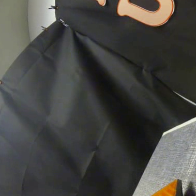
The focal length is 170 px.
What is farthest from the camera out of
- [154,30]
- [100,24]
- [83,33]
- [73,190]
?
[83,33]

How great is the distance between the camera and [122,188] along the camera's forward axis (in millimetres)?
862

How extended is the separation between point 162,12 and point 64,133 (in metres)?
0.91

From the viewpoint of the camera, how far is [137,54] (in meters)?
1.03

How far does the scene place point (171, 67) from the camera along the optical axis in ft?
3.03

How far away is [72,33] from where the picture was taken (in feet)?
4.18

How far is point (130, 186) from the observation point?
0.86 meters

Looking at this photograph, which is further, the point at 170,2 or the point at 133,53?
the point at 133,53

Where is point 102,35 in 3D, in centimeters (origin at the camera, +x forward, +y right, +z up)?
(111.2, -1.5, 47.6)

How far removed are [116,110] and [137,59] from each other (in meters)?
0.40

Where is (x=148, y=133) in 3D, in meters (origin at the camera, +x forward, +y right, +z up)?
(0.948, 0.291, -0.241)

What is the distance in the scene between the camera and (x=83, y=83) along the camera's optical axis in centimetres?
109.8

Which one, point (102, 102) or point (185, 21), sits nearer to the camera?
point (185, 21)

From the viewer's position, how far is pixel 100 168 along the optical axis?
921 millimetres

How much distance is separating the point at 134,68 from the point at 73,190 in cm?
95.0

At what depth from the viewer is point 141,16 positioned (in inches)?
30.42

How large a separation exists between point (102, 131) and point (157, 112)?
358 millimetres

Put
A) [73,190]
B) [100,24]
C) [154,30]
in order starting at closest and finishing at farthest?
[154,30]
[73,190]
[100,24]

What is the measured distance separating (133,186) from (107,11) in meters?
1.16

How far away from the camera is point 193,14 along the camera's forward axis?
0.55 meters

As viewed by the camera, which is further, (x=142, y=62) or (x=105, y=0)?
(x=142, y=62)

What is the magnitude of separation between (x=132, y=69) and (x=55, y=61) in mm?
580

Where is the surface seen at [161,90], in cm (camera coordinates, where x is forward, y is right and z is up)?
(99.1, 38.6, 5.3)
